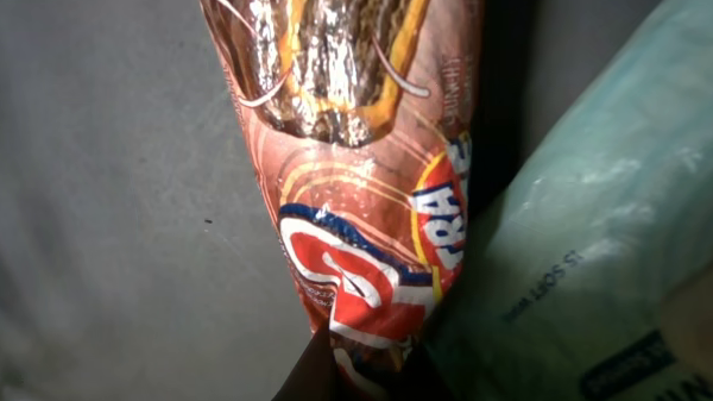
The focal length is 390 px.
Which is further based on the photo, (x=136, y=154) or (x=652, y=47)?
(x=136, y=154)

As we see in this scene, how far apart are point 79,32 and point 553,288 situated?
4.46 inches

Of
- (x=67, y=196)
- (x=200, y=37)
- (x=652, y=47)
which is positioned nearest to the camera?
(x=652, y=47)

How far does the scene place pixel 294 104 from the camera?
6.2 centimetres

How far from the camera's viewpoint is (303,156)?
0.064 meters

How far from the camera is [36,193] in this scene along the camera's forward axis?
0.106 m

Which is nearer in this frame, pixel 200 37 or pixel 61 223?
pixel 200 37

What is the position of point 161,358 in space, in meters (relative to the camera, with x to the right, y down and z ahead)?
(-0.060, 0.048, 0.116)

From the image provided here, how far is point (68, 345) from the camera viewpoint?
0.411 feet

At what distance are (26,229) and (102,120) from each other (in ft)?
0.159

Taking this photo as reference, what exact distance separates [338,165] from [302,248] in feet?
0.056

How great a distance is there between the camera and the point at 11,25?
9.0cm

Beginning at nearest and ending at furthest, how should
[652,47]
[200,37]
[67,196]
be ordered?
[652,47] < [200,37] < [67,196]

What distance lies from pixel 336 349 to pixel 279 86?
48 millimetres

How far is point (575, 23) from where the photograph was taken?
0.218 ft

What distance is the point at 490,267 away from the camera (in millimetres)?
75

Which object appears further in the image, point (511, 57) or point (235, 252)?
point (235, 252)

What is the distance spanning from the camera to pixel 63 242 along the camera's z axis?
0.360ft

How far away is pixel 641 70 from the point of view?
0.061 m

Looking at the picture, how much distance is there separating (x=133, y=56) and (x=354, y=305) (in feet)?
0.236

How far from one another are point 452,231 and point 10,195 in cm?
12.3

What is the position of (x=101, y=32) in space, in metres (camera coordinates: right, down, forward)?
(-0.056, -0.037, 0.085)

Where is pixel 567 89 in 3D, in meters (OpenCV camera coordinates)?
(0.039, -0.020, 0.070)
